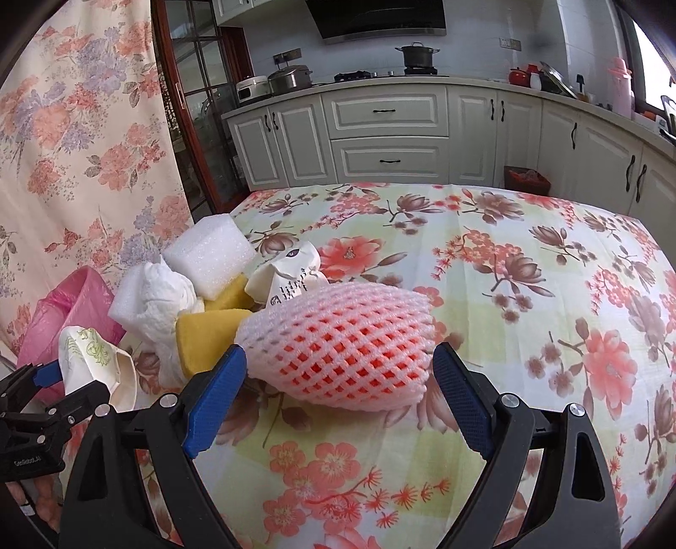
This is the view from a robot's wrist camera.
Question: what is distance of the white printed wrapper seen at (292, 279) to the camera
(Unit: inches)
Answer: 7.9 in

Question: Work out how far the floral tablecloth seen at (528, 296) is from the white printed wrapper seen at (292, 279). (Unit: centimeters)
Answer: 21.0 cm

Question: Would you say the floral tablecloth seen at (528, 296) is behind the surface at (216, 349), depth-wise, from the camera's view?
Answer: yes

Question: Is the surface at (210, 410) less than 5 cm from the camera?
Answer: no

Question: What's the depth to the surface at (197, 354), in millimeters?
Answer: 145 mm

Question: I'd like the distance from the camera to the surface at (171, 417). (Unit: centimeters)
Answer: 6.0 cm

